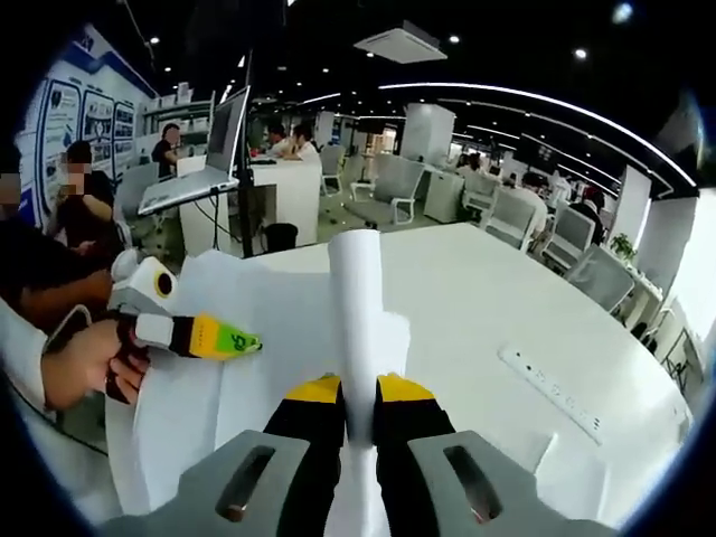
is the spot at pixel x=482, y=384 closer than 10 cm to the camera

No.

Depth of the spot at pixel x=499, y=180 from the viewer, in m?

2.811

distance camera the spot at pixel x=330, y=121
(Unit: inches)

206.6

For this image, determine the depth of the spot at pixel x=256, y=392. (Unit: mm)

234

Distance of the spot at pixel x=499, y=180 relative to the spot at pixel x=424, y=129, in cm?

382.4

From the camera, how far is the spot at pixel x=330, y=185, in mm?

2535

